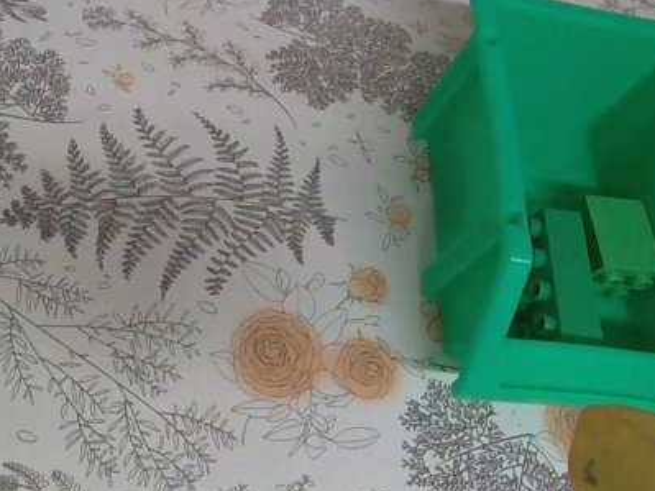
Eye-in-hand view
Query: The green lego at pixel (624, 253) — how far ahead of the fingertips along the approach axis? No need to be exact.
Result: Estimated 19 centimeters.
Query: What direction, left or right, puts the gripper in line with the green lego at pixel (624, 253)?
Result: I'm going with right.
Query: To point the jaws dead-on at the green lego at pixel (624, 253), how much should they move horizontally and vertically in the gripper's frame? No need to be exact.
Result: Move the gripper 18 centimeters to the right and 8 centimeters down.
